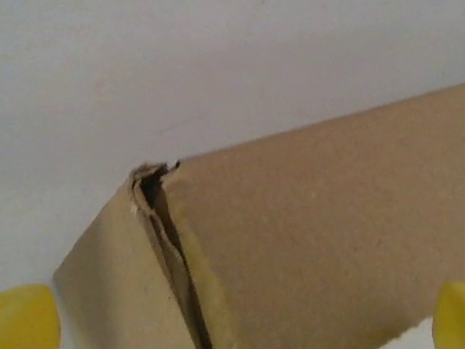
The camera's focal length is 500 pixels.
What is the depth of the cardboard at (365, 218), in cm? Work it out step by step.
Actual size ~ 5.7 cm
Edges: (339, 118), (396, 335)
Size in the image = sqrt((396 - 339)**2 + (335 - 118)**2) = 224 px
Distance from the camera = focal length * actual size / size in the image = 500 * 5.7 / 224 = 12.7 cm
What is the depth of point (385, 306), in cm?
11.9
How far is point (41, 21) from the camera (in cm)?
28.9
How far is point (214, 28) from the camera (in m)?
0.337
